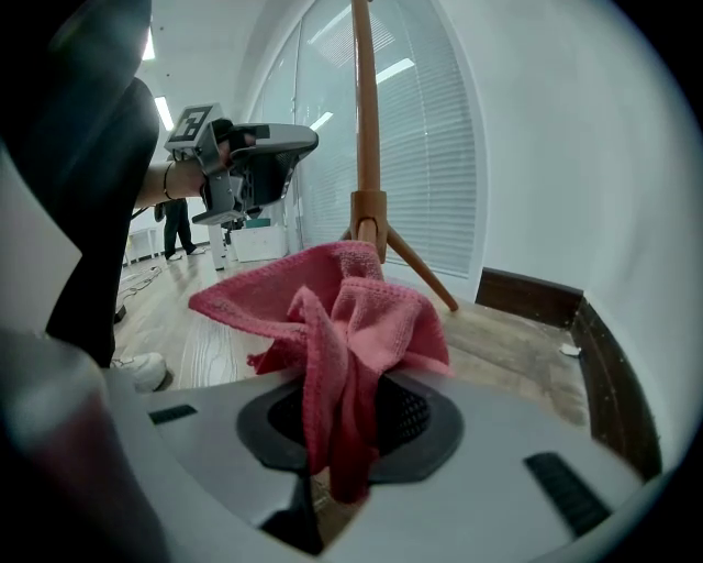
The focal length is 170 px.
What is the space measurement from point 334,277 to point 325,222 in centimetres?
82.3

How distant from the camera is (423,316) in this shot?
95 mm

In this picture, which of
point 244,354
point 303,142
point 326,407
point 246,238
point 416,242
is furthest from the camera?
point 246,238

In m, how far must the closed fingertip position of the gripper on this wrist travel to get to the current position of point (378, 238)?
0.152

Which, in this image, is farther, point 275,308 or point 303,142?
point 303,142

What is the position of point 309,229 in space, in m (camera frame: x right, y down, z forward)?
(-0.273, -0.317, 1.009)

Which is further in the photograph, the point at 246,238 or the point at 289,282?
the point at 246,238

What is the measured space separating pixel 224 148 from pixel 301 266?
0.178 m

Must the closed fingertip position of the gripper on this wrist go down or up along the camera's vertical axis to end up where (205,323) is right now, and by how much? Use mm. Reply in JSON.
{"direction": "down", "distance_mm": 56}

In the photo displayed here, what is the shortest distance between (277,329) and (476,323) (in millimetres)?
376

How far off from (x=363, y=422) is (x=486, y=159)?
51.8 centimetres

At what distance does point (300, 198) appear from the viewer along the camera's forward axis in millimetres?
987

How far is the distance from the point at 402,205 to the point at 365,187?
0.377 meters

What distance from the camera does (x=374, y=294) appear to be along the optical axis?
0.098m

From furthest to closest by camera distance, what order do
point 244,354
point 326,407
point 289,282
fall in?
point 244,354, point 289,282, point 326,407

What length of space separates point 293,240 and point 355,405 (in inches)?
44.85

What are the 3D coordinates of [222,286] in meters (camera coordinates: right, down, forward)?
(-0.075, 0.004, 0.081)

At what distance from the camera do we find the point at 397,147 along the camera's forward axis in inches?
17.88

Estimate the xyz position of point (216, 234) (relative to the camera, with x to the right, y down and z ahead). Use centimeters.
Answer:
(-74.1, -24.4, 74.5)

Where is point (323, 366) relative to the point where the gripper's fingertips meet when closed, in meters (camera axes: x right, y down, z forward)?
(-0.007, -0.011, -0.033)

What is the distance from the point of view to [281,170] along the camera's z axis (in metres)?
0.188

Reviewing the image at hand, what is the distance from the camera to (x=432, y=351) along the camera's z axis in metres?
0.097

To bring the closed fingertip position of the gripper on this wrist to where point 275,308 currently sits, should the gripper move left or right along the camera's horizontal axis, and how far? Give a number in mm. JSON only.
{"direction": "left", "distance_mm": 41}

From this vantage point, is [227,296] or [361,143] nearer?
[227,296]

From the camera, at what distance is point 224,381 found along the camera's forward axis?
18.8 cm

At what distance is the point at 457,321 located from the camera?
312mm

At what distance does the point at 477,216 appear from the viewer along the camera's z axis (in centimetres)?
34.8
